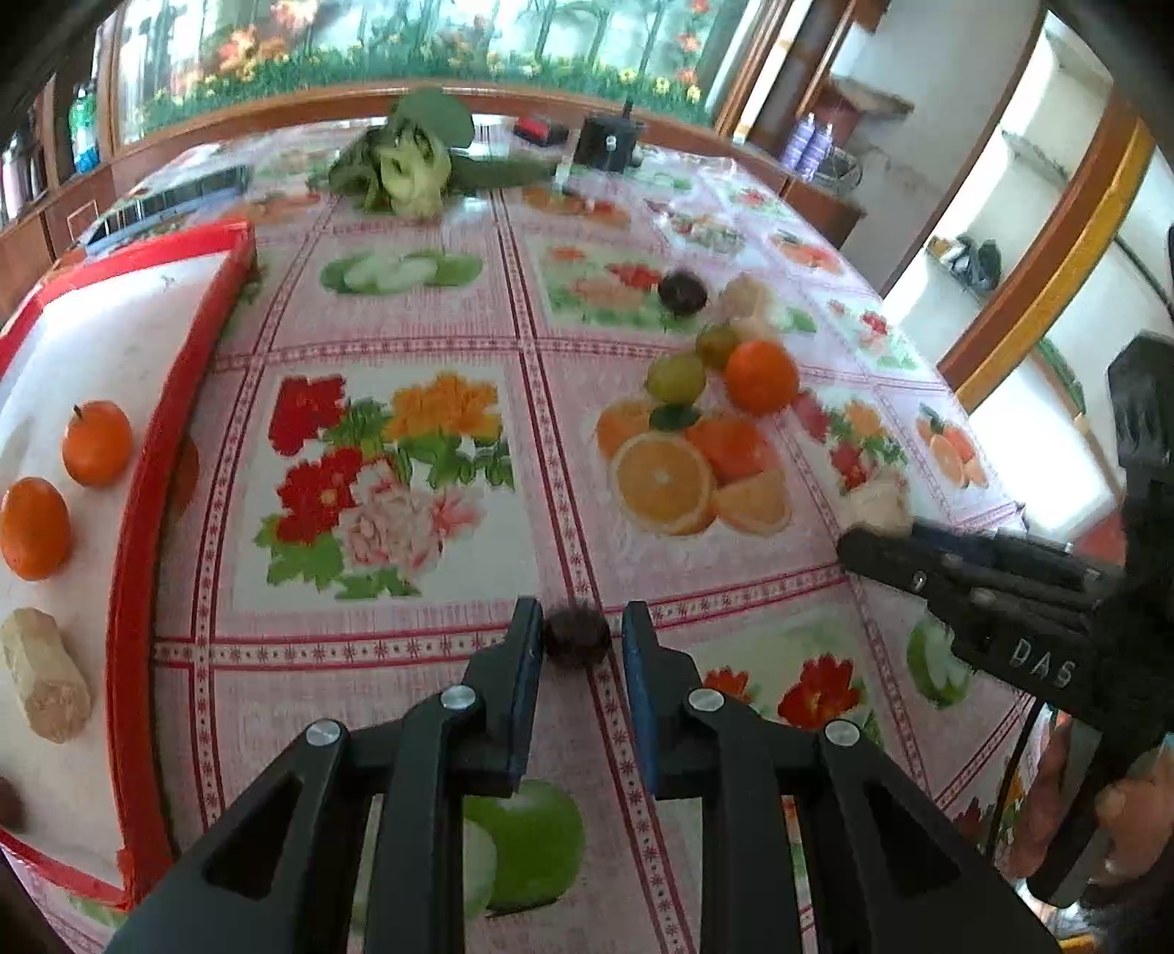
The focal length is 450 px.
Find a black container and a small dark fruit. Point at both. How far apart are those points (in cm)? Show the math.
Black container: pixel (609, 139), depth ≈ 34.8 cm
Small dark fruit: pixel (577, 638), depth ≈ 12.1 cm
Offset across the image ≈ 39.7 cm
Depth offset = 34.8 - 12.1 = 22.7 cm
Straight-line distance = √(offset across the image² + depth offset²) = √(39.7² + 22.7²) = 45.7 cm
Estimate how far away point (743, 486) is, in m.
0.180
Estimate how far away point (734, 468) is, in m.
0.185
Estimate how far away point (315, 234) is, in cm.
20.8
